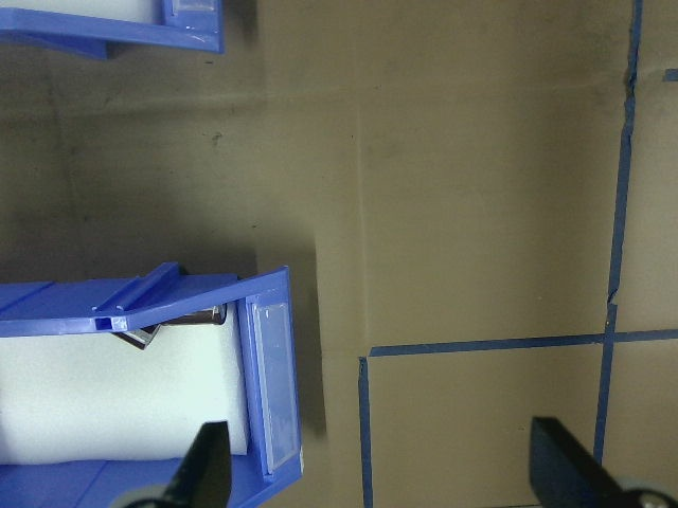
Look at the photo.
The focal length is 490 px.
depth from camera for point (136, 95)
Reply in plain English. About 40.4 cm.
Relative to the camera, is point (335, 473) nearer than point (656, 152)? no
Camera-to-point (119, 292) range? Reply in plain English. 34.7 cm, roughly.
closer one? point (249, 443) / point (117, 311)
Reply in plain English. Should be point (117, 311).
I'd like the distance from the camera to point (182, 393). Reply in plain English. 41.5 cm, roughly.
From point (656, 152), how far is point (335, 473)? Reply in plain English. Estimated: 42.3 cm.
